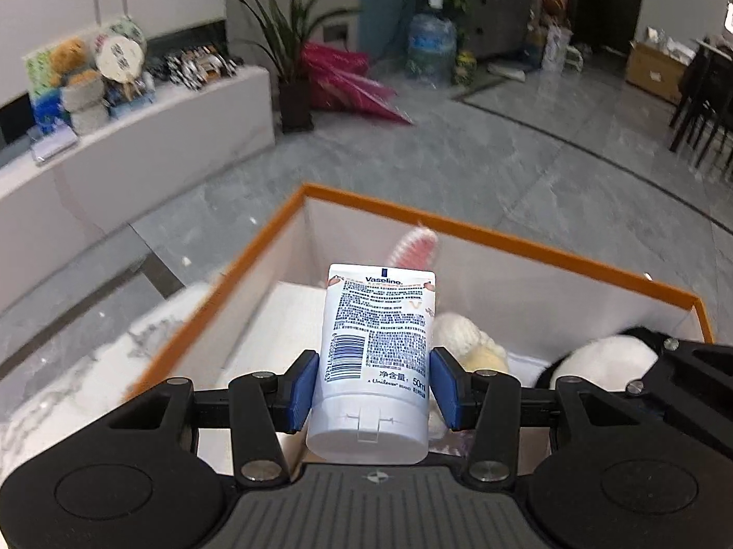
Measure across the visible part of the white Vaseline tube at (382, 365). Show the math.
Physical size ≈ 3.7 cm
Endpoints: (319, 362), (429, 368)
Size in pixels = √((429 - 319)² + (368 - 362)²) = 110 px
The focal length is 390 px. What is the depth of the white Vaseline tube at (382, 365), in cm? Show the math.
Depth = focal length × physical size / size in pixels = 390 × 3.7 / 110 = 13.1 cm
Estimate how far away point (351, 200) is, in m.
0.232
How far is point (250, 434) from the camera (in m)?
0.071
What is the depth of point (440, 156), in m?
1.303
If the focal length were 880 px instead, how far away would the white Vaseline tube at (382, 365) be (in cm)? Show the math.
Depth = focal length × physical size / size in pixels = 880 × 3.7 / 110 = 29.6 cm
